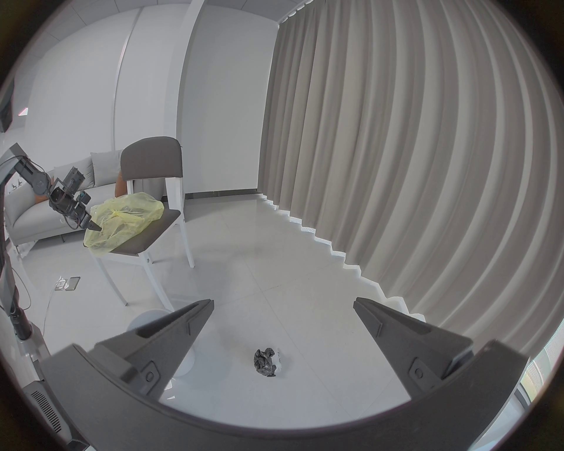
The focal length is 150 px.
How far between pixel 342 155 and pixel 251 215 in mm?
1162

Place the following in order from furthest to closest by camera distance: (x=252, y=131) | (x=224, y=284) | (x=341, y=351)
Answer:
(x=252, y=131)
(x=224, y=284)
(x=341, y=351)

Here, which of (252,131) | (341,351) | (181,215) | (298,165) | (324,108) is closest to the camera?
(341,351)

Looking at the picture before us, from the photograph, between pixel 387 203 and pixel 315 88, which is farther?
pixel 315 88

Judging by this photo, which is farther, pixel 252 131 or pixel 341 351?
pixel 252 131

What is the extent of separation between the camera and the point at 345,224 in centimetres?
116.3

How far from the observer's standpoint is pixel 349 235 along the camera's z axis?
1.189 m

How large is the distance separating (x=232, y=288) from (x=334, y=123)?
4.805ft

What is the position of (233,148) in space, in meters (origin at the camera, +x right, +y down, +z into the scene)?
(-0.705, -1.113, 2.005)

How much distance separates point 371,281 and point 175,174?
4.621ft

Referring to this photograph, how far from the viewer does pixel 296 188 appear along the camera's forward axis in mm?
1638

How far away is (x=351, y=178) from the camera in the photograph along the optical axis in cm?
106.4

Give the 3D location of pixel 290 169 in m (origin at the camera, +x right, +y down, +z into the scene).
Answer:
(0.089, -0.642, 1.689)

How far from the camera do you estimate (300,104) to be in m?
1.352

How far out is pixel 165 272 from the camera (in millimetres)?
846

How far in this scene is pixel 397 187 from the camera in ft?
2.580

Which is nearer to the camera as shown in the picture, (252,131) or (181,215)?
(181,215)

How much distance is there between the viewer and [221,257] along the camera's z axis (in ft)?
3.529

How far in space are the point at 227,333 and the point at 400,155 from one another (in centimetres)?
135.9

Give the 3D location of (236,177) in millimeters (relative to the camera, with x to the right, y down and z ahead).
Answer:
(-709, -734, 2232)

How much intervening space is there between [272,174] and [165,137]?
1563 mm

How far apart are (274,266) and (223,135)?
6.199 ft

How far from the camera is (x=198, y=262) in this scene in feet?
3.256
